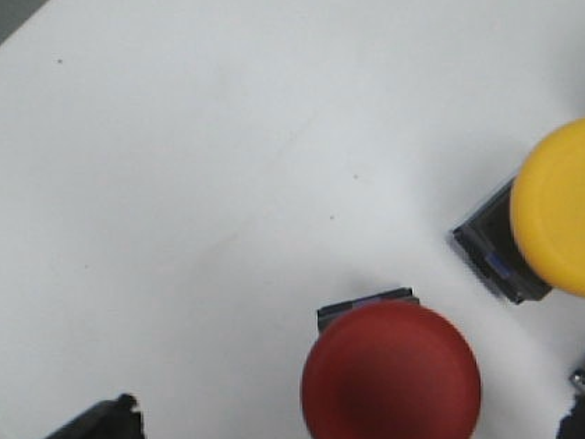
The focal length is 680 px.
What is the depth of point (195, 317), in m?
0.217
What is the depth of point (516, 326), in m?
0.218
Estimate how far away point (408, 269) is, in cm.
21.8
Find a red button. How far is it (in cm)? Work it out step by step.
Location: (390, 389)
Edge pixels: (301, 392), (479, 392)
Size in the image = 479 − 301 = 178 px
Physical size ≈ 3.8 cm
Depth = focal length × physical size ÷ size in the image = 680 × 3.8 ÷ 178 = 14.5 cm
